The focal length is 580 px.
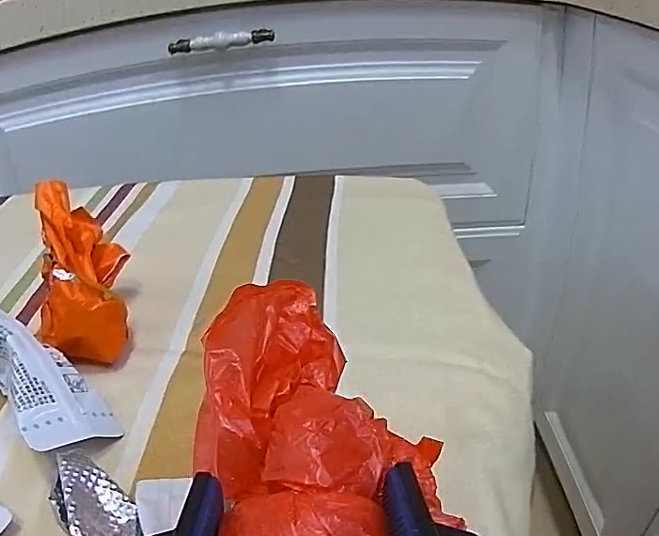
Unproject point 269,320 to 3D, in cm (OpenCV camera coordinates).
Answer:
(-1.5, 1.3, 14.2)

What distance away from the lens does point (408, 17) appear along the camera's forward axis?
0.628m

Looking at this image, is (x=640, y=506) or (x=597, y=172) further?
(x=597, y=172)

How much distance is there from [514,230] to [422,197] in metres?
0.447

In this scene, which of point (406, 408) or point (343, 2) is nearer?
point (406, 408)

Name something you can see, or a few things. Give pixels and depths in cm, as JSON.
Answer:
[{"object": "crumpled red-orange plastic bag", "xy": [293, 465], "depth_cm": 11.0}]

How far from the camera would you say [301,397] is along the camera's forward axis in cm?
12.3

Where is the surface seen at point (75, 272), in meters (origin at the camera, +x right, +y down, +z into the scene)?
(-0.113, 0.000, 0.240)

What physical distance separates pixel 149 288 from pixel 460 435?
18.4 cm

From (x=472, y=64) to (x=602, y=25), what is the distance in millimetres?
171

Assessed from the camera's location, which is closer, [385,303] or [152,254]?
[385,303]

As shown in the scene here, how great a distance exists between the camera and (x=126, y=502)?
0.557ft

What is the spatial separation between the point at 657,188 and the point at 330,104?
380 mm

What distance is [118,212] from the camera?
1.313ft

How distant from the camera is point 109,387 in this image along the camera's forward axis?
23.3 centimetres

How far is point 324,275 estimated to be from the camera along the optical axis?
305 mm

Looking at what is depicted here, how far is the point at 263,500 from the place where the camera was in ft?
0.343

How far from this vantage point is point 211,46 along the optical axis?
0.604 metres
